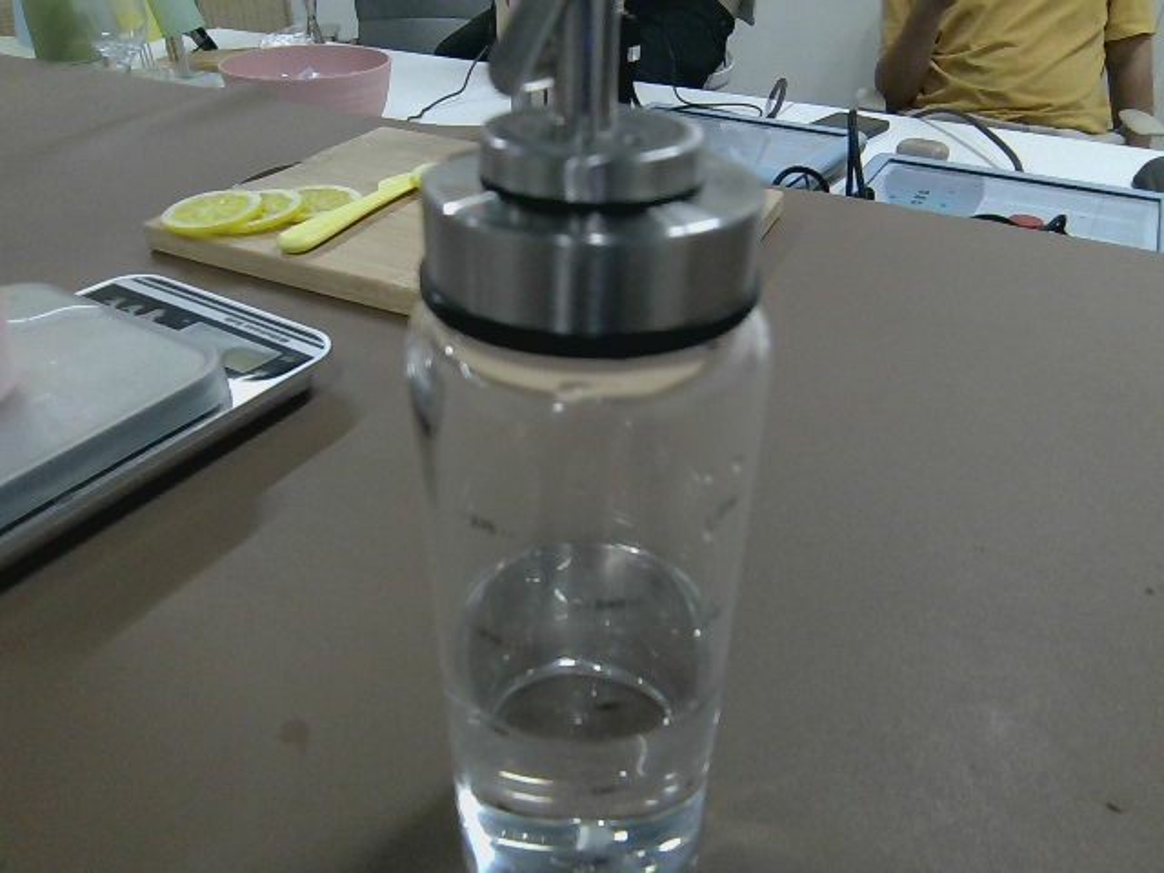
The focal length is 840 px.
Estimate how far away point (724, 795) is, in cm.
22.2
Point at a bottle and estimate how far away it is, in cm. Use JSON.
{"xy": [588, 353], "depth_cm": 11.7}
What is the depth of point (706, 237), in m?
0.117
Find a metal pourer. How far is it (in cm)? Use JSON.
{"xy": [588, 235], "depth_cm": 11.1}
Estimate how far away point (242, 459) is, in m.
0.338
